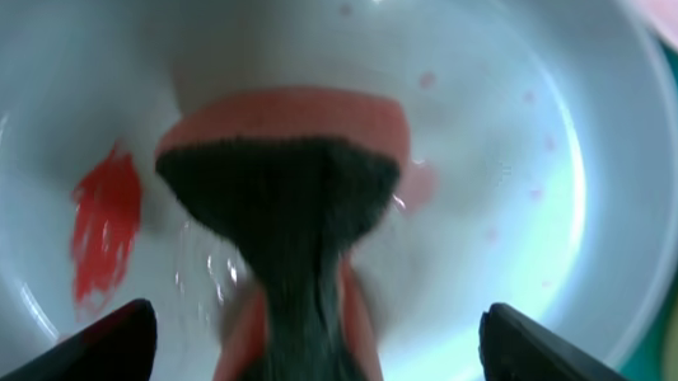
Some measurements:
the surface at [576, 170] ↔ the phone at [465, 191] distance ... not visible
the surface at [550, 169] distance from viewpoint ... 11.1 centimetres
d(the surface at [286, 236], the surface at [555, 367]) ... 5.0 centimetres
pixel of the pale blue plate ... [522, 137]
